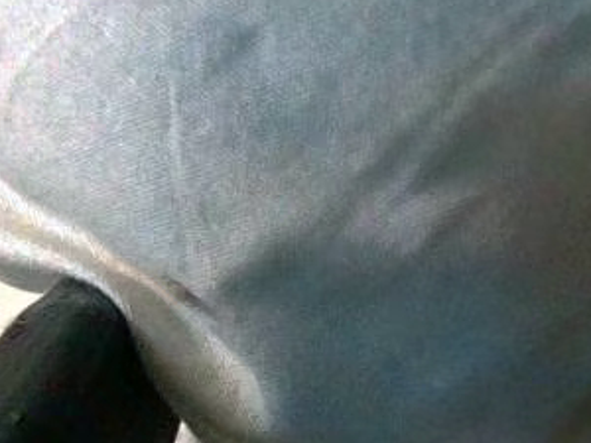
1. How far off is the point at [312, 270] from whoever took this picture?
2.5 inches
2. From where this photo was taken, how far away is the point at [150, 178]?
2.7 inches
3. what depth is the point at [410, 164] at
2.4 inches
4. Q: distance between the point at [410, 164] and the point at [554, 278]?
0.6 inches
